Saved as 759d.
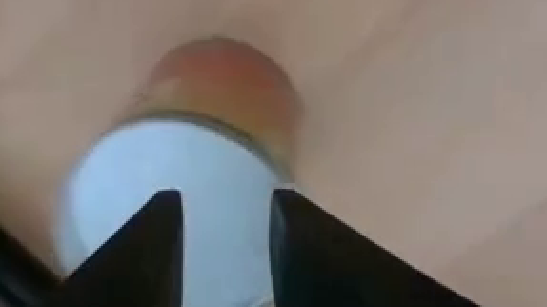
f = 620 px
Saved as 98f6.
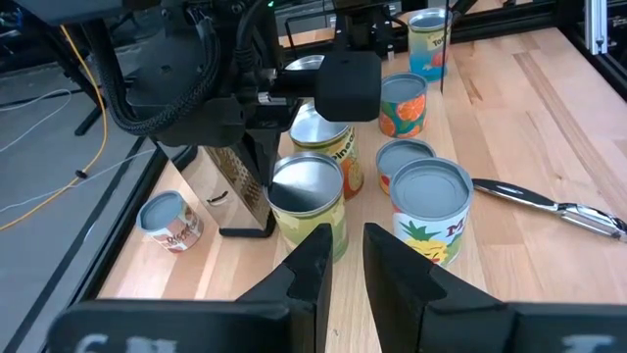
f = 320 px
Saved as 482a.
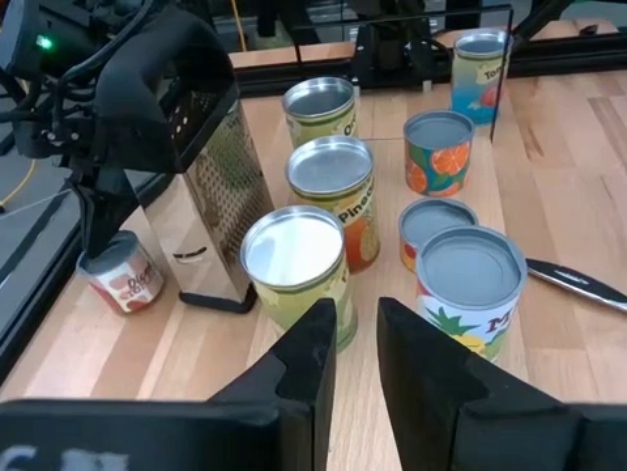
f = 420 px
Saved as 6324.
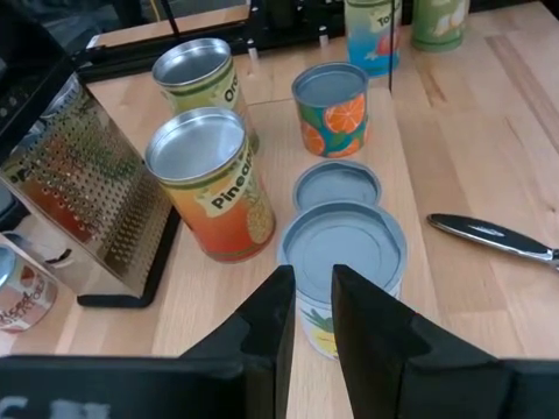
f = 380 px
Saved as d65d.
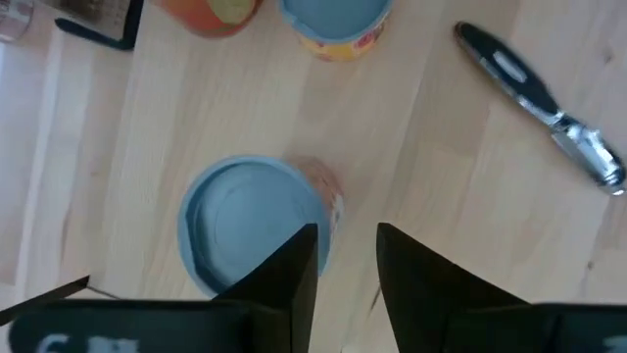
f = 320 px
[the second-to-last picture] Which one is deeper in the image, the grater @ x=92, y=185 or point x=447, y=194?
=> point x=447, y=194
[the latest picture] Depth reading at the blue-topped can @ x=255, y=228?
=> approximately 13.3 cm
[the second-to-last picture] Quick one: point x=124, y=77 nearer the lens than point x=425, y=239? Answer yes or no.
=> no
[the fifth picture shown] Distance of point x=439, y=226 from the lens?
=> approximately 24.3 cm
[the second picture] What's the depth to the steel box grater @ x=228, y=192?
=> approximately 35.9 cm
